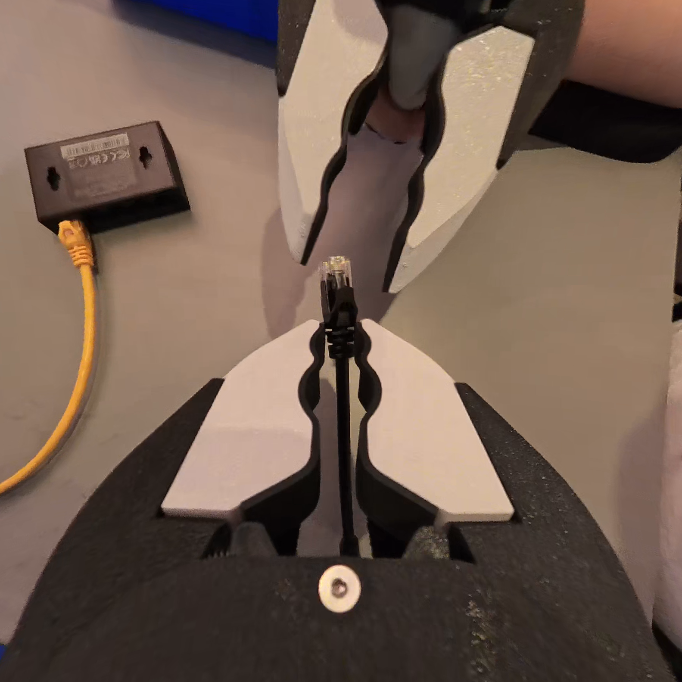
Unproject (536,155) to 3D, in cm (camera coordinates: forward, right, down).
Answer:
(27.3, 15.4, -14.6)

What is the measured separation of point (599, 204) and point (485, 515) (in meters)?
0.298

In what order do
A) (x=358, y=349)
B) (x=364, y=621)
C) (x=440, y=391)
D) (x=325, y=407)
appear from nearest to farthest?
1. (x=364, y=621)
2. (x=440, y=391)
3. (x=358, y=349)
4. (x=325, y=407)

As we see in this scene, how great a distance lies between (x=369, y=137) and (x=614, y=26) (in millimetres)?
164

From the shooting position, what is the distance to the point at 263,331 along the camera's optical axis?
22.6 centimetres

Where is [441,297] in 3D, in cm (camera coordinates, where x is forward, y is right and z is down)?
(23.9, 7.0, -3.1)

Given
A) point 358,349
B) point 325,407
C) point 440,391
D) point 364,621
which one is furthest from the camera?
point 325,407

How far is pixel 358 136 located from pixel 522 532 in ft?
0.925

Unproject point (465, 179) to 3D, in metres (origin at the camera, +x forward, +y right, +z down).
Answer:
(0.121, 0.043, -0.056)

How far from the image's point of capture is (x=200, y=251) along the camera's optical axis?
236 mm

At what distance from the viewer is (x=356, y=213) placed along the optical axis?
9.88 inches

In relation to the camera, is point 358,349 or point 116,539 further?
point 358,349

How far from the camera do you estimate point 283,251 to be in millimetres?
240

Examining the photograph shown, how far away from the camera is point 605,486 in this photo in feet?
0.704

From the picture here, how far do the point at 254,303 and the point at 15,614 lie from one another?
0.208m

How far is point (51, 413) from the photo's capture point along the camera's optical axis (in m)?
0.206

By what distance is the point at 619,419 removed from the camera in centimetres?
22.6

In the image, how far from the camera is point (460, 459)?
73 millimetres

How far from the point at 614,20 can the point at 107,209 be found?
0.339 m

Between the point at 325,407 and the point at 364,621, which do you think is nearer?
the point at 364,621

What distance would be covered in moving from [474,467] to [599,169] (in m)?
0.313

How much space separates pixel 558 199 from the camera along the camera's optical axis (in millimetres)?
264
